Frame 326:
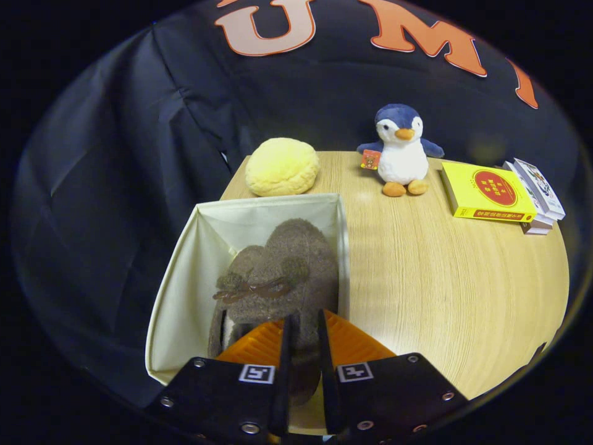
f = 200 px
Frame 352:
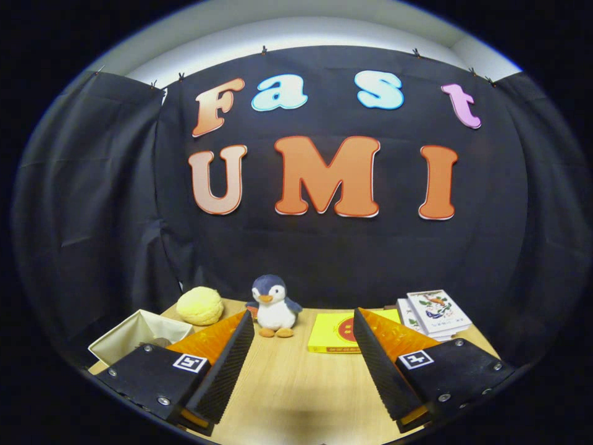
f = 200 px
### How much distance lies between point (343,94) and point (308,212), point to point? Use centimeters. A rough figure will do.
Around 52 cm.

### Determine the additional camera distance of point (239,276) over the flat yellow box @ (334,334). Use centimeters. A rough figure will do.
Around 38 cm.

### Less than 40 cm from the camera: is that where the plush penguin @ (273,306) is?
No.

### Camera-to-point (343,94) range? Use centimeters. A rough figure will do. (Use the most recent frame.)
Around 59 cm.

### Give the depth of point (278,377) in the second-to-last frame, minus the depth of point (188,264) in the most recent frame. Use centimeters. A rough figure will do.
-89 cm.

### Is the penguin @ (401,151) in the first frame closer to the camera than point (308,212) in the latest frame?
Yes.

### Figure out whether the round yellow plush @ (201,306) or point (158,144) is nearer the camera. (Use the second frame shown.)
The round yellow plush @ (201,306).

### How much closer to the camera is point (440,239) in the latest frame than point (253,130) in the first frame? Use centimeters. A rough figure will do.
11 cm.

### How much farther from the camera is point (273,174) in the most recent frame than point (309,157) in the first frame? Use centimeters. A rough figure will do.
30 cm.

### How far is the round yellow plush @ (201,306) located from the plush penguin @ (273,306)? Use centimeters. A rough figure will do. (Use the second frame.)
Around 24 cm.

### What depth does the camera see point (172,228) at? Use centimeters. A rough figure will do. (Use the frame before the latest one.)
Around 75 cm.

